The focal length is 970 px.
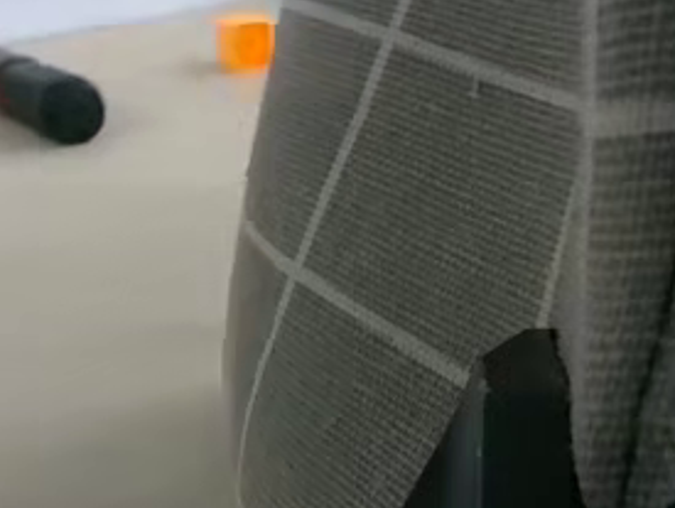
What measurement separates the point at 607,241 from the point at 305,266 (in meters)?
0.095

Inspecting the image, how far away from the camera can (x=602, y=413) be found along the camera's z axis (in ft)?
0.201

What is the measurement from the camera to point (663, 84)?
2.40 inches

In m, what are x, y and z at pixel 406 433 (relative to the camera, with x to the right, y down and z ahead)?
(0.009, 0.023, 0.124)

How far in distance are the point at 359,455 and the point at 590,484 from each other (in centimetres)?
7.2

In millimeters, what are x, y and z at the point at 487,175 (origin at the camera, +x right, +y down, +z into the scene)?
(19, -10, 123)

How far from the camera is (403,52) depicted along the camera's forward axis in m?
0.142

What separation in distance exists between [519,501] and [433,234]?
7.1cm

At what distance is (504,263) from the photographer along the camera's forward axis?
0.118m

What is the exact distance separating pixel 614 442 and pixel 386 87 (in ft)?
0.299

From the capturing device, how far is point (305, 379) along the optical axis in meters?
0.148

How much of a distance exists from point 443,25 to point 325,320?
0.151 feet

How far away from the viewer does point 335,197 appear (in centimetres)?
15.1

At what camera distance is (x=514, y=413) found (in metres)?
0.069

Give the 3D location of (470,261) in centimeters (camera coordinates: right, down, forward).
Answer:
(1.7, 0.1, 12.3)

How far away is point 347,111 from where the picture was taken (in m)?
0.152

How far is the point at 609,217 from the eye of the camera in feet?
0.202

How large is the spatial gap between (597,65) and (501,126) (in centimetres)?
6.0
